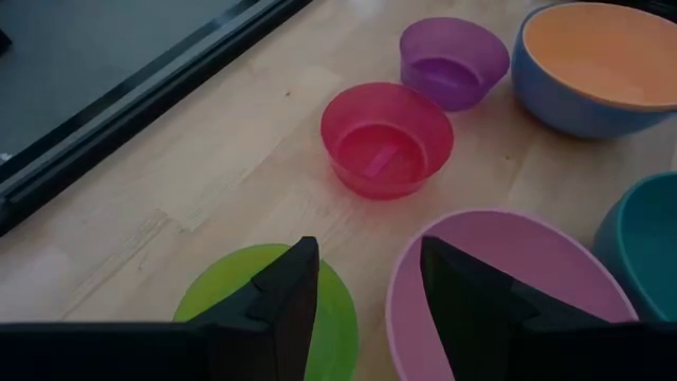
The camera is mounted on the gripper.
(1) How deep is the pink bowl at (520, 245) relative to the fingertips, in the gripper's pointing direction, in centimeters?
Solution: 12.4
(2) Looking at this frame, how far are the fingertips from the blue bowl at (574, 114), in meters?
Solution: 0.302
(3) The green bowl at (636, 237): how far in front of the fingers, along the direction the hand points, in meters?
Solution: 0.169
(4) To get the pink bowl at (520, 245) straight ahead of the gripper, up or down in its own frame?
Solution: down
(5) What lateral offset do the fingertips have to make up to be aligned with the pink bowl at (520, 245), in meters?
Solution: 0.120 right
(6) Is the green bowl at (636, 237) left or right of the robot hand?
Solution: right
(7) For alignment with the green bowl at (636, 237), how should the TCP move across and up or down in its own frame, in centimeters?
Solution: 24.6 right, 8.1 down
